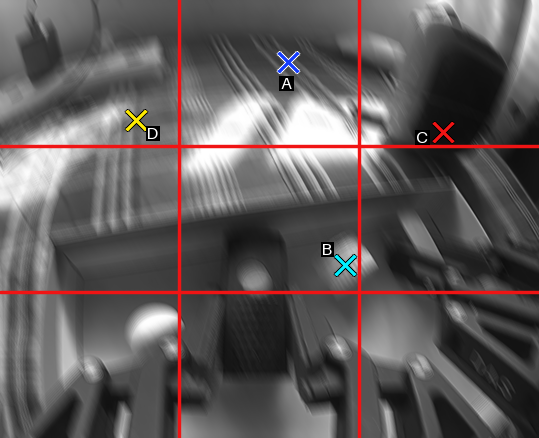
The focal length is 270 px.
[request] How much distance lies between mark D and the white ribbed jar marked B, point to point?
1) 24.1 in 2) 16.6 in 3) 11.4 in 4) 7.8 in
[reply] 4
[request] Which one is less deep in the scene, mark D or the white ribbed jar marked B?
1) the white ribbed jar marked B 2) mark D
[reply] 1
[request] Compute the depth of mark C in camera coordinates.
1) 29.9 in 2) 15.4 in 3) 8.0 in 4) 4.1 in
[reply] 3
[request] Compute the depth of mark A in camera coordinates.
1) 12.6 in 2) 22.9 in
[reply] 1
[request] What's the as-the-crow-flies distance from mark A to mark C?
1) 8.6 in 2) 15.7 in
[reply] 1
